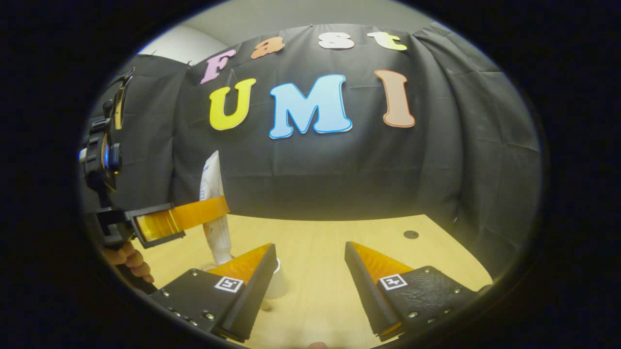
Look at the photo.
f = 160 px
Question: How far is the light wooden desk at (330, 252) from where the picture was taken?
Answer: 14.1 inches.

Question: Find the real distance, not the image one, between the point at (425, 90) and the point at (402, 83).
Answer: 4.4 inches.

Question: Please tell me the depth of the point at (252, 219) as seen from the camera.
Answer: 22.0 inches.

